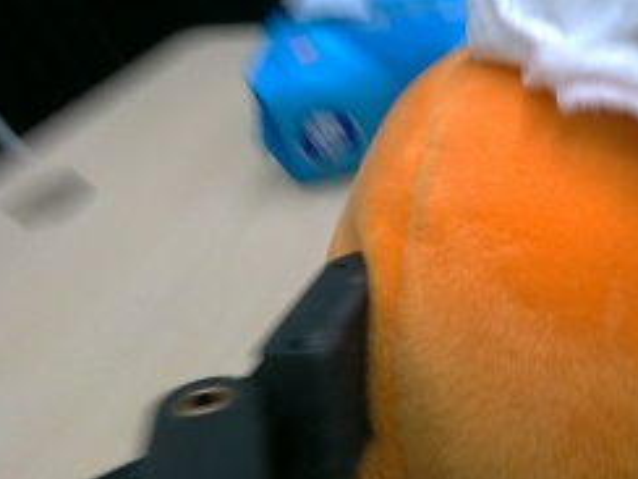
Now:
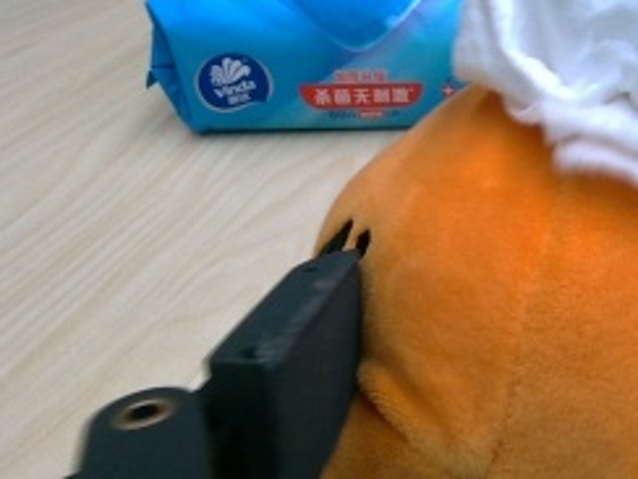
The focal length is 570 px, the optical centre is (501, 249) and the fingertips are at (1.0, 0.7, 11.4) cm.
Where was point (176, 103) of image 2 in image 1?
[280, 159]
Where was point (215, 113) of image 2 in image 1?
[316, 165]
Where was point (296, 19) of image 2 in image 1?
[372, 68]
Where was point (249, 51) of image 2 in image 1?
[336, 104]
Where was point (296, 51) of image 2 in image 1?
[375, 95]
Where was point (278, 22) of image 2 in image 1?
[357, 74]
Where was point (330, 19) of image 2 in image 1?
[400, 60]
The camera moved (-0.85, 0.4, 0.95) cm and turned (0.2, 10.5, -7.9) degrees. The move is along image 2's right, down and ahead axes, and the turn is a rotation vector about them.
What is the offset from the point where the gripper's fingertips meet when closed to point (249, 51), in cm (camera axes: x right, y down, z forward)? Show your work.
Same point in image 1: (336, 104)
Lens distortion: small
Corrected for the turn = (336, 104) rotated by (-0.2, -10.5, 7.9) degrees = (239, 66)
Parallax in y = 66 - 51 = 15 px
Pixels from centre = 66 - 249 = -183 px
Depth = (focal length × move down - pixels from centre × move ahead) / parallax = (570 × 0.4 - (-183) × 0.95) / 15 = (228 - (-173.85)) / 15 = 401.85 / 15 = 26.8 cm
Right of the camera ≈ -12.0 cm
Down from the camera ≈ -9.4 cm
Offset = (right, down, depth) - fingertips = (-12.0, -9.4, 26.8) - (1.0, 0.7, 11.4) = (-13.0, -10.1, 15.4) cm
Between the fingers? no
